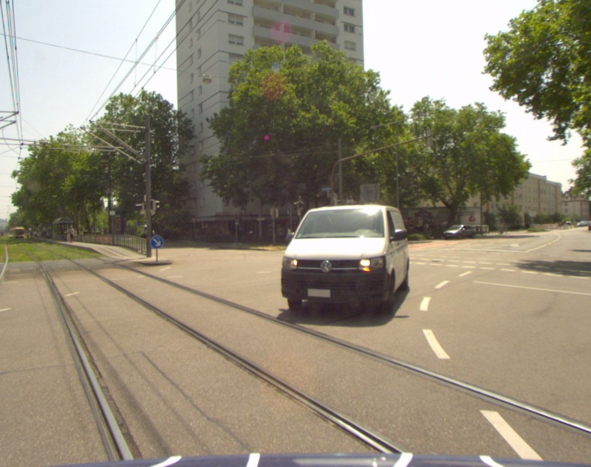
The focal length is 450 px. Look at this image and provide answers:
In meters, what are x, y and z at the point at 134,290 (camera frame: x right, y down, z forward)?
(-4.44, 1.55, 11.88)

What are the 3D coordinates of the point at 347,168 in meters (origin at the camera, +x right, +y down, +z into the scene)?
(4.47, -5.89, 41.29)

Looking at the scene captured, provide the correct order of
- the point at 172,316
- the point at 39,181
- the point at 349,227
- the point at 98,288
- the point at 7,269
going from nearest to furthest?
the point at 172,316 < the point at 349,227 < the point at 98,288 < the point at 7,269 < the point at 39,181

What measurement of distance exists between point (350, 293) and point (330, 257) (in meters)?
0.71

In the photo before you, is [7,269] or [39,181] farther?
[39,181]

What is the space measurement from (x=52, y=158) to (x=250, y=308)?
71.3 meters

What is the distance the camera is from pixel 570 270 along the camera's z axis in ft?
51.5

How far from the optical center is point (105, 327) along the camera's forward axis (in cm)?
740

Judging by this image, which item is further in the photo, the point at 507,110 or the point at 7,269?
the point at 507,110

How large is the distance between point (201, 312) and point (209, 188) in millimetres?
56842

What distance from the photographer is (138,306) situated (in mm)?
9582

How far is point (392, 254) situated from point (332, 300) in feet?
5.33

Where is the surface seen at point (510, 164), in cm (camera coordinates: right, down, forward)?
(2494, -811, 5553)

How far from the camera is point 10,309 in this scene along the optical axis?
367 inches

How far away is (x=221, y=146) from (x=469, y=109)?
32.3m

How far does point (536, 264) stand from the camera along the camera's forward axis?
17.4 metres

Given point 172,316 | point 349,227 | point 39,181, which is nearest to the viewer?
point 172,316

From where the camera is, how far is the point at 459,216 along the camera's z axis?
71765 millimetres

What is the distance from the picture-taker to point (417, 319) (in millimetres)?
7852

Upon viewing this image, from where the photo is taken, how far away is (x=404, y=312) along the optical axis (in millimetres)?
8400

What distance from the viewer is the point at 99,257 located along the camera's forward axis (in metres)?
25.6

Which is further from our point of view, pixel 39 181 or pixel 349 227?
pixel 39 181

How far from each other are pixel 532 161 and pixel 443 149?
406 inches
